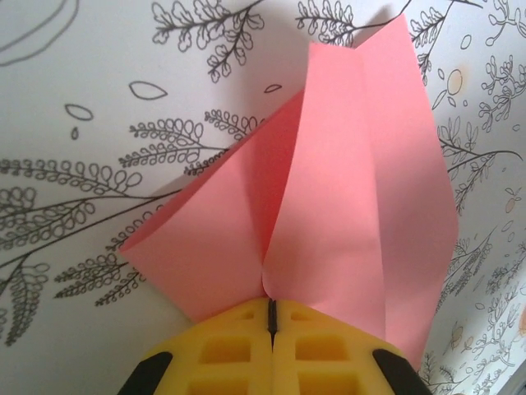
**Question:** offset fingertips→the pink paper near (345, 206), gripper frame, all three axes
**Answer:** right: 0.023 m, up: 0.026 m and forward: 0.019 m

